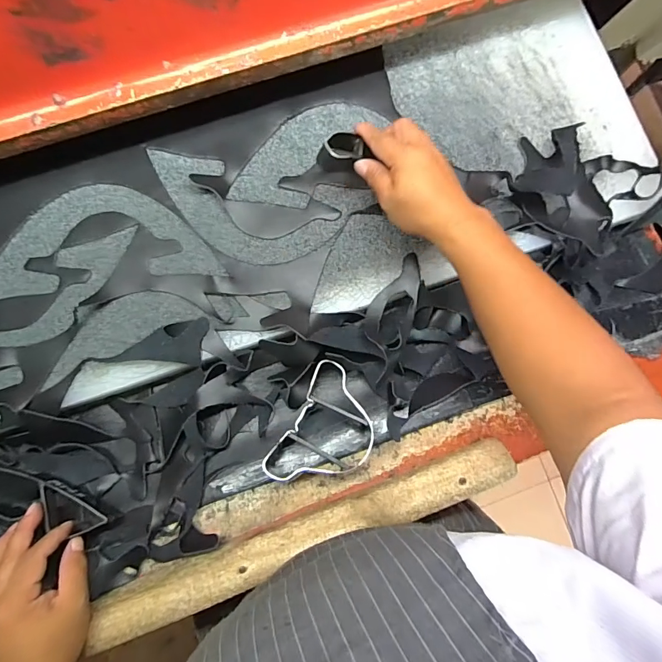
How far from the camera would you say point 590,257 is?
1.595ft

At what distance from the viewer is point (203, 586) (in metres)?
0.40

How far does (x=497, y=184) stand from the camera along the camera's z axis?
18.45 inches

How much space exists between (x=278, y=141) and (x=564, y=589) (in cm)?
47.8

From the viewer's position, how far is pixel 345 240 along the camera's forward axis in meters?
0.47

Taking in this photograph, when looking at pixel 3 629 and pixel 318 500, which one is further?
pixel 318 500

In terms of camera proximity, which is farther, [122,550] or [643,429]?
[122,550]

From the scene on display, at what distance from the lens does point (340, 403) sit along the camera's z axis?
18.69 inches

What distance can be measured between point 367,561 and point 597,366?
229 mm

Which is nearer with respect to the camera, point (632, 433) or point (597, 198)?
point (632, 433)

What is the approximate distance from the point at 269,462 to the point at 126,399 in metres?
0.17

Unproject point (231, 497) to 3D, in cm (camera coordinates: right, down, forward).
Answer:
(-10.6, 17.7, 44.4)

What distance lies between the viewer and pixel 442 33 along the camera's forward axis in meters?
0.51

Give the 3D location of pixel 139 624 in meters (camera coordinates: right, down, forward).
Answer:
(-0.177, 0.272, 0.386)

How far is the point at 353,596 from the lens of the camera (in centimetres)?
24.3

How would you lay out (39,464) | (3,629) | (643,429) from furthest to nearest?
(39,464) → (3,629) → (643,429)

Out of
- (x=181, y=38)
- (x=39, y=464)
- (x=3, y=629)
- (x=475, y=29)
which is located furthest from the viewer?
(x=475, y=29)

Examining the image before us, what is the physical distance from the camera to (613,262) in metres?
0.51

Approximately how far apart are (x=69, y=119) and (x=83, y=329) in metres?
0.21

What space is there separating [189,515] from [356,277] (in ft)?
1.00

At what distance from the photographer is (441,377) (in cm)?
48.4

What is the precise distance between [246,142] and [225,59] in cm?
8.5

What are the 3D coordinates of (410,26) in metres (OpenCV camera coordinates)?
(0.084, -0.321, 0.440)
